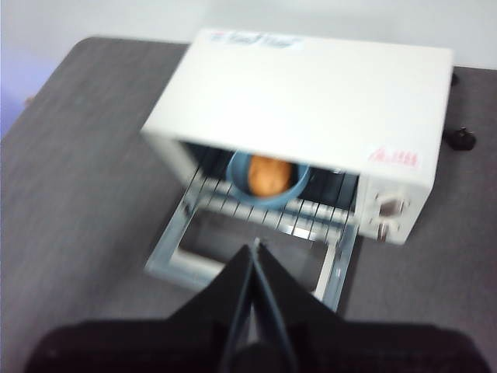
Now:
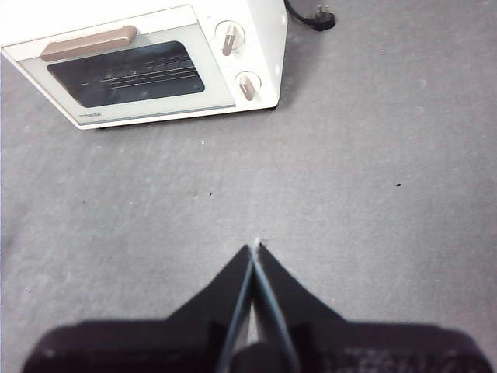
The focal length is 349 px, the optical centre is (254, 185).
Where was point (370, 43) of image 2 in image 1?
out of view
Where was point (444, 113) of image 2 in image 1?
out of view
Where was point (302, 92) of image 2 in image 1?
[425, 225]
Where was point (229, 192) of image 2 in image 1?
hidden
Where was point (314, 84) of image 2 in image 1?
[439, 219]
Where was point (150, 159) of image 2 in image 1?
hidden
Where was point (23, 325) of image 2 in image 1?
out of view
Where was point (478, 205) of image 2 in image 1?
out of view
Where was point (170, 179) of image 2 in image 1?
hidden
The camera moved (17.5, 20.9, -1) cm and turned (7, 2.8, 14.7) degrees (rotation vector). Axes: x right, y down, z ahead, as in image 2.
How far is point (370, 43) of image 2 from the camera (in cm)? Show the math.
Match in image 1: out of view, so can't triangulate
Estimated depth ≈ 57.4 cm
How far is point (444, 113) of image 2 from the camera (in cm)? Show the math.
Match in image 1: out of view, so can't triangulate
Estimated depth ≈ 46.2 cm
